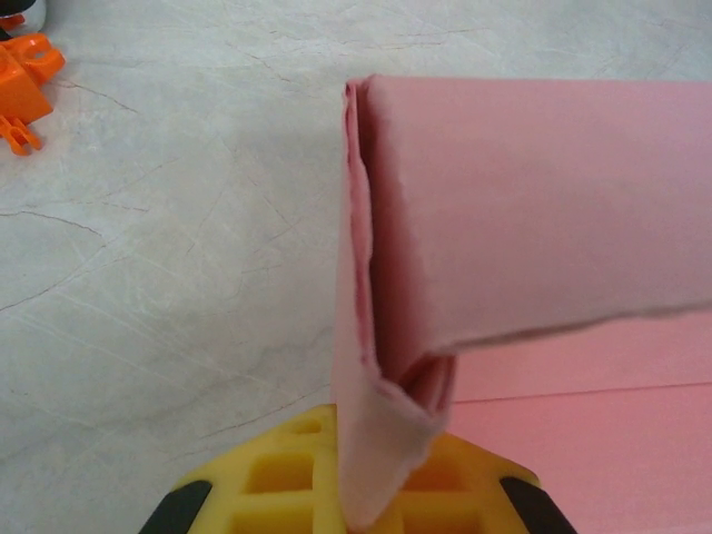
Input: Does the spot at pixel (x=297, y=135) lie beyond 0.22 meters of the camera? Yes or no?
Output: No.
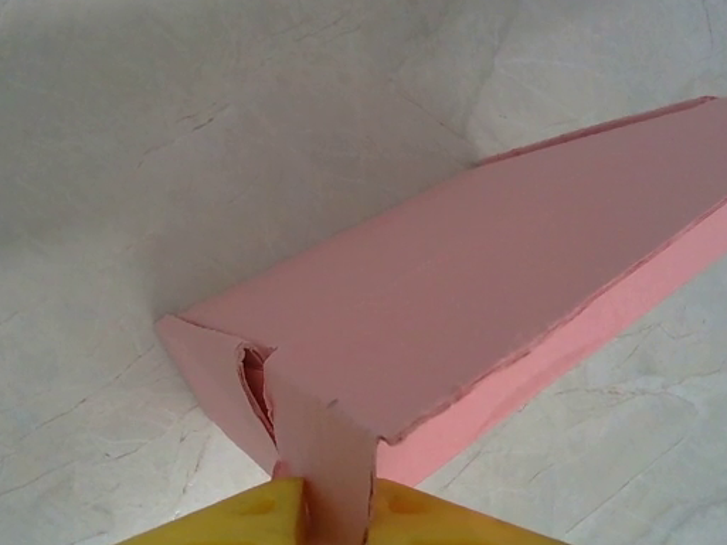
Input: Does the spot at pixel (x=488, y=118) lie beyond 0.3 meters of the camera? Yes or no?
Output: No.
